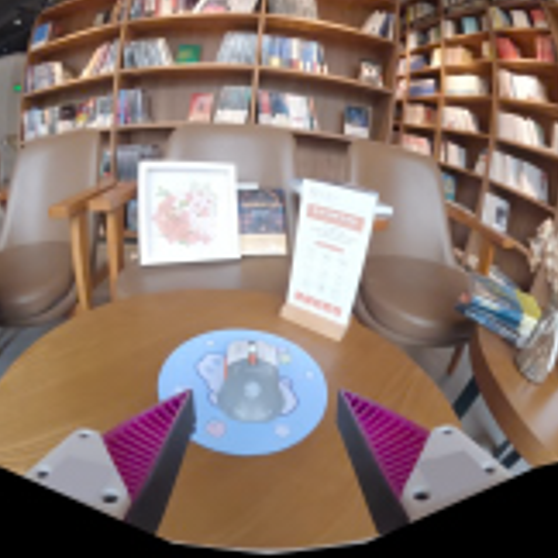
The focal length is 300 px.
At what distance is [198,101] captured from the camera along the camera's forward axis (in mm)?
1690

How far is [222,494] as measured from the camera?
215mm

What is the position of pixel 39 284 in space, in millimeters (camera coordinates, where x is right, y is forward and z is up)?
(-644, 622, -13)

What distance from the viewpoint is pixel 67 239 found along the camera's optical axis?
2.882 ft

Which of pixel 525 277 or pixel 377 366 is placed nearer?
pixel 377 366

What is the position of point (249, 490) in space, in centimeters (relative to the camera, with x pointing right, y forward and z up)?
(-2.5, 22.3, -19.2)

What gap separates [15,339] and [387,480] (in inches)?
59.97

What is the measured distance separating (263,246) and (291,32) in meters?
1.627

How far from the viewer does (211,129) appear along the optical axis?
3.063 feet

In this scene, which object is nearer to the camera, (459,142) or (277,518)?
(277,518)

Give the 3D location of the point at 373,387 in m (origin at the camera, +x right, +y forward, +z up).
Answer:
(0.122, 0.357, -0.139)

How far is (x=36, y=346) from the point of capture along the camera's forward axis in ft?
1.049

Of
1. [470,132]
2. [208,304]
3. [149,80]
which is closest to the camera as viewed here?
[208,304]

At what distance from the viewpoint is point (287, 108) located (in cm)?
160.4

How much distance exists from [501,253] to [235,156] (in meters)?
2.281

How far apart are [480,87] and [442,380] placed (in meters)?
2.357

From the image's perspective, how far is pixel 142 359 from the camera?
0.351m

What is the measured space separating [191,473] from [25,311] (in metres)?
0.672

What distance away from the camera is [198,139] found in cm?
92.7

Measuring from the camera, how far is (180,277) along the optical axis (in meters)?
0.729

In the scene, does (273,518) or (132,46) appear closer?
(273,518)

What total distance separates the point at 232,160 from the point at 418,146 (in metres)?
2.816

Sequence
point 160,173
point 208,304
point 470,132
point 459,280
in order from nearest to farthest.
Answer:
point 208,304 → point 160,173 → point 459,280 → point 470,132
